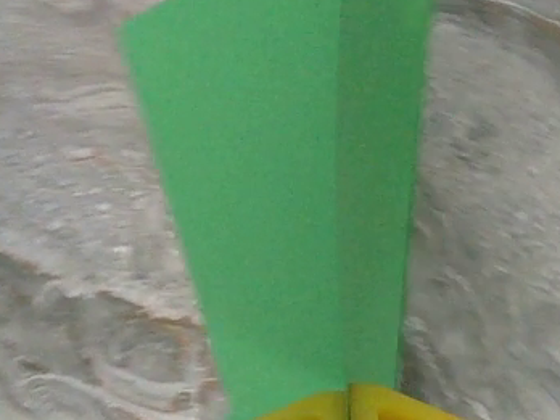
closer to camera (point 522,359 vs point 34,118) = Point 522,359
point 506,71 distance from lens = 8in
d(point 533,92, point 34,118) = 8in
